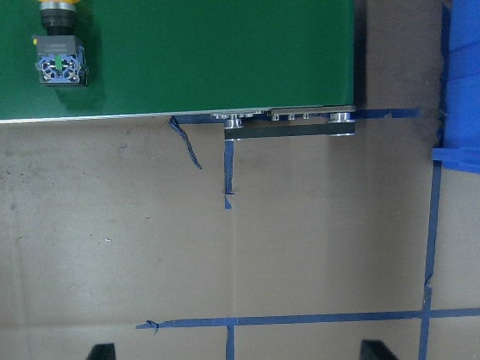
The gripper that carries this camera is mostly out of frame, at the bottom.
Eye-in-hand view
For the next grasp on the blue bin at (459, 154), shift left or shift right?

right

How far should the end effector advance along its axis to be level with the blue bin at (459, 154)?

roughly 25.5 centimetres

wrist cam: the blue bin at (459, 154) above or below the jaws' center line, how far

8.3 centimetres up

